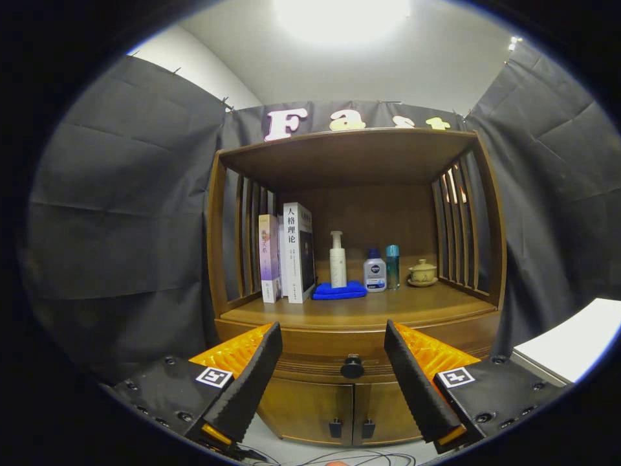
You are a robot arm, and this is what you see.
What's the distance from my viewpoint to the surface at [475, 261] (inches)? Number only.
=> 13.6
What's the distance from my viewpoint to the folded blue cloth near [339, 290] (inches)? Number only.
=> 19.5
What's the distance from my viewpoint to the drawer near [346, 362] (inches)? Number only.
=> 10.7
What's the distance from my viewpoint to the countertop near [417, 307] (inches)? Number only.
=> 14.1
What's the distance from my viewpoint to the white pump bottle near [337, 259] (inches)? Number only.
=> 22.1
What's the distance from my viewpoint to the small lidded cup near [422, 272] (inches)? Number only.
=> 20.0
